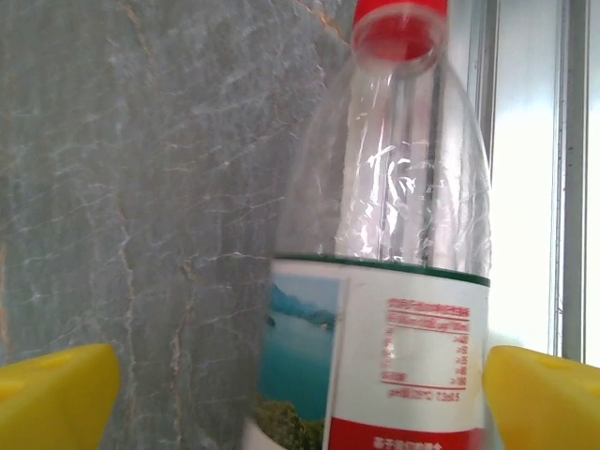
The camera sees the point at x=516, y=389 at a depth of 3in.
The point at x=219, y=24 sits 7in from the camera.
As the crow flies, the point at x=219, y=24 to the point at x=516, y=389 is 8in.
The depth at the point at x=86, y=153 is 8in.
